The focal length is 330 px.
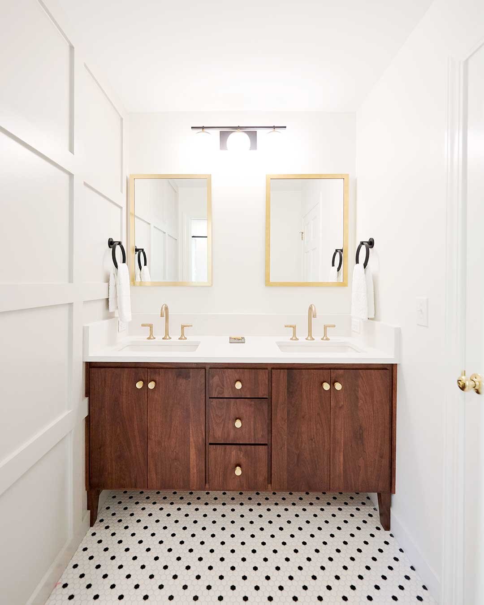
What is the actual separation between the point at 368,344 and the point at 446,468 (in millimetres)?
809

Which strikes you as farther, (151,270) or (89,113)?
(151,270)

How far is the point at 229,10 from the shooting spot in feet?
4.69

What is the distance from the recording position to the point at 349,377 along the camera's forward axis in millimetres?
1680

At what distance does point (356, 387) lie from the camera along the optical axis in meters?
1.68

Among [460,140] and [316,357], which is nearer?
[460,140]

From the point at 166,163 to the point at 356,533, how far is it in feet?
8.02

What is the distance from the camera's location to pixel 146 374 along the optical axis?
169 centimetres

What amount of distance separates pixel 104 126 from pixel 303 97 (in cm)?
120

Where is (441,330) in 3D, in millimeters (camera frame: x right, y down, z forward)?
(795, 110, 1312)

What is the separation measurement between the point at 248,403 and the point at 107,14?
1.91 meters

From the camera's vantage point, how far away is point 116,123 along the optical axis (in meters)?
2.06

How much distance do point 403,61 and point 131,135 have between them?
1661 millimetres

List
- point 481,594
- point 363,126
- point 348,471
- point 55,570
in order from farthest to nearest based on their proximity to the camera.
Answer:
point 363,126 > point 348,471 > point 55,570 > point 481,594

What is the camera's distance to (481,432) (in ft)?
3.59

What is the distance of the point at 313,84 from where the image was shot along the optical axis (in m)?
1.93

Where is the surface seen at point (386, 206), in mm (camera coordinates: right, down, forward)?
(783, -520, 1792)

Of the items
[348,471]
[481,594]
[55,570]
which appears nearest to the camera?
[481,594]

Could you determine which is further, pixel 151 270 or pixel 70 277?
pixel 151 270

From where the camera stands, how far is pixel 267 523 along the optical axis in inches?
68.1

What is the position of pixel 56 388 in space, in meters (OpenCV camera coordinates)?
(-0.80, 0.37, 1.43)

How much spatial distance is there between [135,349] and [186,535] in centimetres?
106

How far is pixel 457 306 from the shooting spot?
3.95 feet
